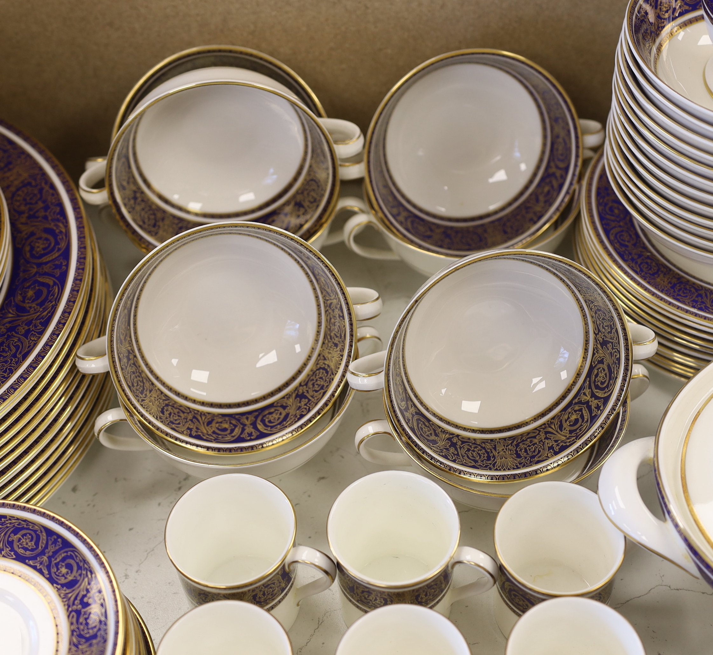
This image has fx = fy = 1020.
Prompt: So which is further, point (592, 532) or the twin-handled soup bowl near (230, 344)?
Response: twin-handled soup bowl near (230, 344)

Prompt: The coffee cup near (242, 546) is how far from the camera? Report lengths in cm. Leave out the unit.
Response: 50.0

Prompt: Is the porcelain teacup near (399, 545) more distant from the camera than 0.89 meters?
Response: No.

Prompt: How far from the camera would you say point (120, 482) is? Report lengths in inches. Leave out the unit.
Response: 20.9

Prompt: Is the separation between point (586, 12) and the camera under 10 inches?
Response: No.

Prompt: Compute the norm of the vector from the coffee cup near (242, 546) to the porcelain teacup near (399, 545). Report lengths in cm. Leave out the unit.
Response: 7.7

